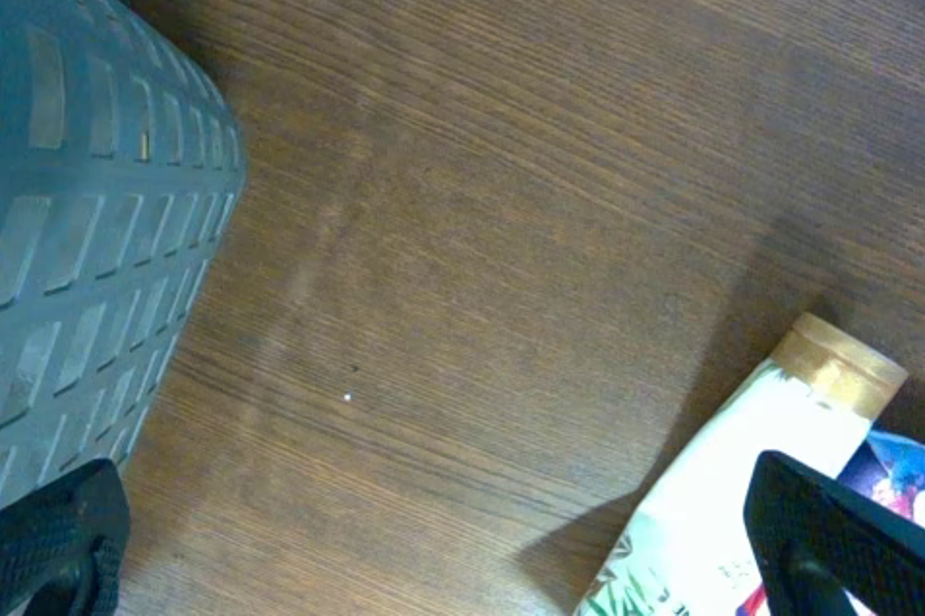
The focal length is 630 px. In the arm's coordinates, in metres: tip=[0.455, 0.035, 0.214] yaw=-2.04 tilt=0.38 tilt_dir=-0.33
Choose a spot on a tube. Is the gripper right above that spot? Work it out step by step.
Tube: pixel (811, 400)
Where the gripper would land: (463, 301)
Offset right in the image ≈ 0.151 m
Offset up in the image ≈ -0.034 m
Image right, in the arm's axes = (cos(yaw), sin(yaw)) = (cos(-2.04), sin(-2.04)) = (-0.452, -0.892)
Image up, in the arm's axes = (-sin(yaw), cos(yaw)) = (0.892, -0.452)
Move = offset right × image right + offset up × image up = 0.151 × (-0.452, -0.892) + (-0.034) × (0.892, -0.452) = (-0.099, -0.119) m
Target = tip + move = (0.455, 0.035) + (-0.099, -0.119) = (0.356, -0.084) m
Distance to move = √((-0.099)² + (-0.119)²) = 0.155 m
Lined up (within 0.02 m)? 0.155 ≥ 0.02, so no
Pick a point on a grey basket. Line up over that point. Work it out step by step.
Grey basket: pixel (33, 163)
Where the gripper would land: (463, 301)
Offset right in the image ≈ -0.083 m
Offset up in the image ≈ 0.051 m
Image right, in the arm's axes = (cos(yaw), sin(yaw)) = (cos(-2.04), sin(-2.04)) = (-0.452, -0.892)
Image up, in the arm's axes = (-sin(yaw), cos(yaw)) = (0.892, -0.452)
Move = offset right × image right + offset up × image up = -0.083 × (-0.452, -0.892) + 0.051 × (0.892, -0.452) = (0.083, 0.051) m
Target = tip + move = (0.455, 0.035) + (0.083, 0.051) = (0.538, 0.086) m
Distance to move = √(0.083² + 0.051²) = 0.097 m
Lined up already (within 0.02 m)? 0.097 ≥ 0.02, so no
